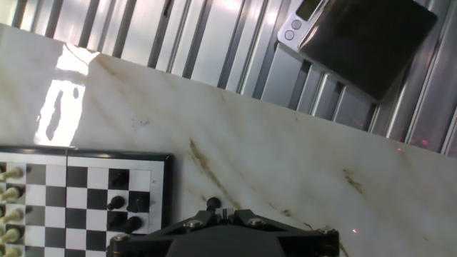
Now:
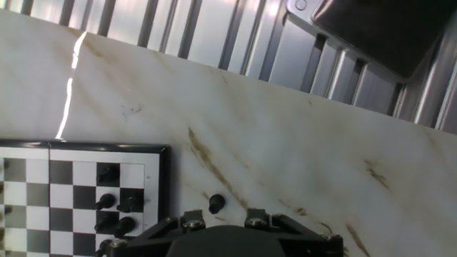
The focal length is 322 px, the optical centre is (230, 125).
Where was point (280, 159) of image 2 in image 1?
[270, 167]
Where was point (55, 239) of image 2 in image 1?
[70, 236]
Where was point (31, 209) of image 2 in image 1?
[49, 209]
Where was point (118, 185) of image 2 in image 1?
[127, 189]
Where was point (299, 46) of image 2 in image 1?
[287, 70]
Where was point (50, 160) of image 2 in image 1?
[67, 166]
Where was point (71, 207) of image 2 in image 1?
[85, 207]
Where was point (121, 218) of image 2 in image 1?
[129, 217]
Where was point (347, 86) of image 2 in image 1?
[328, 105]
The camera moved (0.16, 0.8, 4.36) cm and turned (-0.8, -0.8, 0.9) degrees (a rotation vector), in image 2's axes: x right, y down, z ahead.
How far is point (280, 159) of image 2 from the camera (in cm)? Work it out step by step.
In image 1: (270, 167)
Lens distortion: small
Corrected for the turn = (270, 167) rotated by (0.8, 0.8, -0.9) degrees = (275, 162)
Shift in x = 275 - 280 = -5 px, too small to triangulate
Depth by eye ~ 30.3 cm
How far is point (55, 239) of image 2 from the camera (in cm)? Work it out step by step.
In image 1: (70, 236)
Lens distortion: small
Corrected for the turn = (70, 236) rotated by (0.8, 0.8, -0.9) degrees = (78, 233)
Shift in x = 78 - 55 = 23 px
Pixels from centre = 78 - 230 = -152 px
Depth = (focal length * move right - pixels from centre * move ahead) / shift = (322 * 0.16 - (-152) * 4.36) / 23 = (51.52 - (-662.72)) / 23 = 714.24 / 23 = 31.1 cm
